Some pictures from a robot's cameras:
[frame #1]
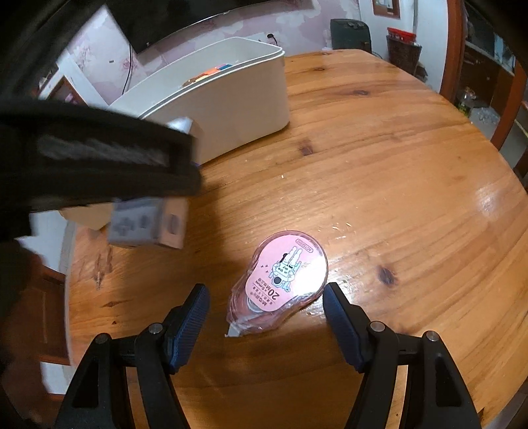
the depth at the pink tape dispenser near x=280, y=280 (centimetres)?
11.5

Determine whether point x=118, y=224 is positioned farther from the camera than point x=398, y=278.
no

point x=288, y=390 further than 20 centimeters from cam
no

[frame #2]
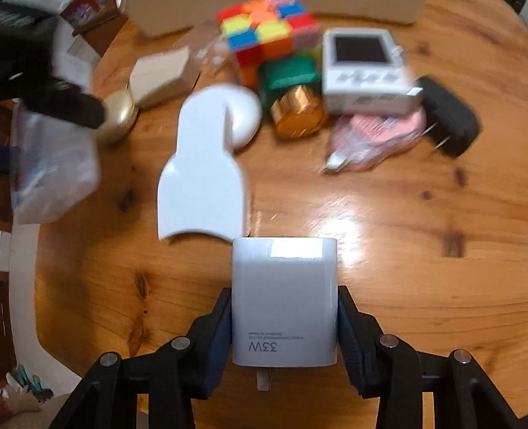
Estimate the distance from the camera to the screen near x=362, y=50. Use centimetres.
13.5

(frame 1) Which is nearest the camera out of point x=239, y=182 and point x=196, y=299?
point x=196, y=299

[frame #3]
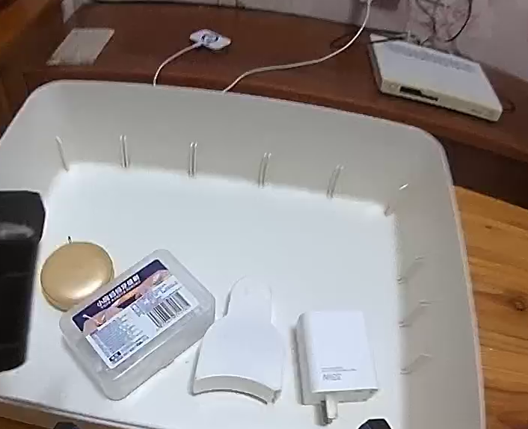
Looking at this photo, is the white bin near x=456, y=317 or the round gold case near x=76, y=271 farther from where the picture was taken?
round gold case

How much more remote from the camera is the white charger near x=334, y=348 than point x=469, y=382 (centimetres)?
5.6

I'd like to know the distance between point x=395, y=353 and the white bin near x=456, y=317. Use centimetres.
6.8

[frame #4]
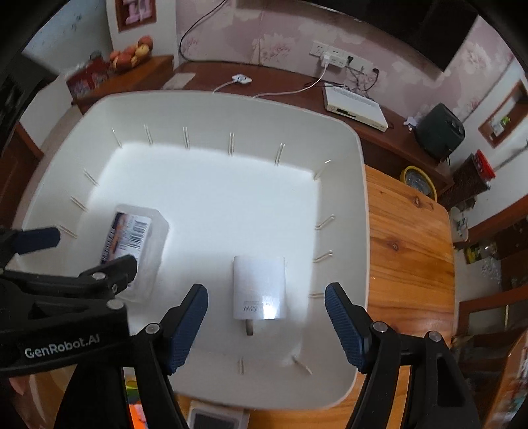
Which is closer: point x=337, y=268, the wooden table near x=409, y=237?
point x=337, y=268

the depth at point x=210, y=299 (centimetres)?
17.8

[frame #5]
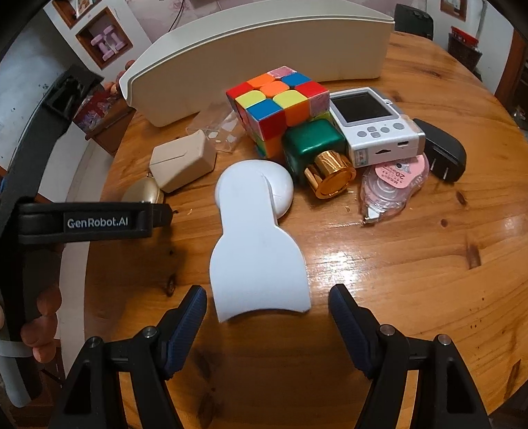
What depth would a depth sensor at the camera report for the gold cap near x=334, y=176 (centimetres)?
11.7

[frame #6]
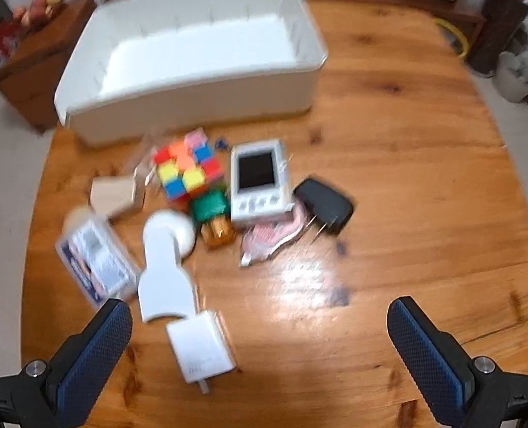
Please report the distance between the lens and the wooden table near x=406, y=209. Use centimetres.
29.9

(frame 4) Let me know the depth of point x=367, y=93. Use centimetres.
85.0

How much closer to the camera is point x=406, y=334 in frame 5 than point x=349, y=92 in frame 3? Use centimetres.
91.0

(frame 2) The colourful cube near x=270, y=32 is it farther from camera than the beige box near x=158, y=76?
no

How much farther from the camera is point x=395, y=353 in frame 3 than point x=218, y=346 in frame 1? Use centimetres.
18.1

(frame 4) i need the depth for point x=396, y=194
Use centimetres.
26.5

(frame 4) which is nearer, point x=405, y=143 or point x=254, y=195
point x=254, y=195

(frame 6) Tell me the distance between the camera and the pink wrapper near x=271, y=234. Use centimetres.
27.8

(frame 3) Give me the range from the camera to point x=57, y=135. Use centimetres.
34.9

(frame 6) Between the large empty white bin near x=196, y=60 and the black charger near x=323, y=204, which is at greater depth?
large empty white bin

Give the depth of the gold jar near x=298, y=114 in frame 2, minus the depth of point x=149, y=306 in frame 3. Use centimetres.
-13.6

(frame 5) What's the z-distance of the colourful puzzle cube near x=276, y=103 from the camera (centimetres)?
11.8

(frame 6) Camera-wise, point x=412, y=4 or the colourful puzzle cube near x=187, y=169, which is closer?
colourful puzzle cube near x=187, y=169

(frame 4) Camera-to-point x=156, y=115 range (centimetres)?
18.1

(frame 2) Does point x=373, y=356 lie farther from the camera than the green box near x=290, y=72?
no

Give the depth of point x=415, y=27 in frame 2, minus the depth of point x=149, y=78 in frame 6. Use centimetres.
-22.1

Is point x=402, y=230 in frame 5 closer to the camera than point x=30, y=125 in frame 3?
yes

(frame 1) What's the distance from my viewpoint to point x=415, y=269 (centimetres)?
11.1

